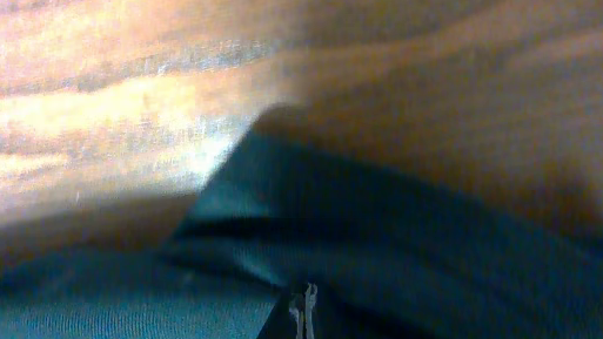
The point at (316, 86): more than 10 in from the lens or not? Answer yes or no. No.
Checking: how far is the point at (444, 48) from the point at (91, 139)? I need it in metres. Somewhere around 0.112 m.
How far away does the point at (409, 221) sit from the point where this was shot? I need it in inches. Its depth is about 4.3 in.
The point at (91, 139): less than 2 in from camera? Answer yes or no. No.
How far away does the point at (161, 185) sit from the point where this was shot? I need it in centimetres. Estimated at 12.5 cm.
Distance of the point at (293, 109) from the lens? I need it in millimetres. It's 110 mm away.
